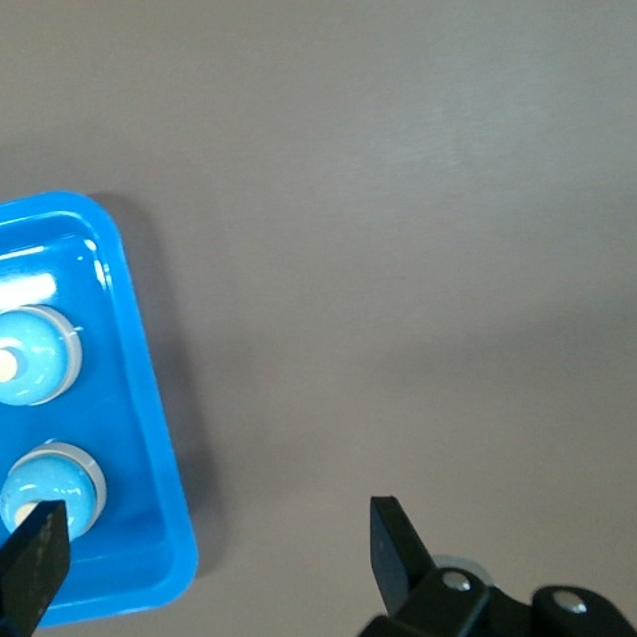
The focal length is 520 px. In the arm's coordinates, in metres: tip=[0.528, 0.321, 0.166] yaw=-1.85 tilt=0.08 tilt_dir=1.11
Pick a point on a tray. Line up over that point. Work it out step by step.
Tray: pixel (150, 438)
Spot straight below the gripper: (253, 385)
Gap right in the picture ≈ -0.060 m
Gap up in the picture ≈ -0.026 m
Picture right, in the arm's axes = (cos(yaw), sin(yaw)) = (cos(-1.85), sin(-1.85)) = (-0.276, -0.961)
Picture up, in the arm's axes = (-sin(yaw), cos(yaw)) = (0.961, -0.276)
Move = gap right * picture right + gap up * picture up = -0.060 * (-0.276, -0.961) + (-0.026) * (0.961, -0.276) = (-0.008, 0.065) m
New position = tip + move = (0.528, 0.321) + (-0.008, 0.065) = (0.520, 0.386) m
Length of the move = sqrt((-0.008)^2 + 0.065^2) = 0.065 m
Lined up already (within 0.02 m)? 0.065 >= 0.02, so no
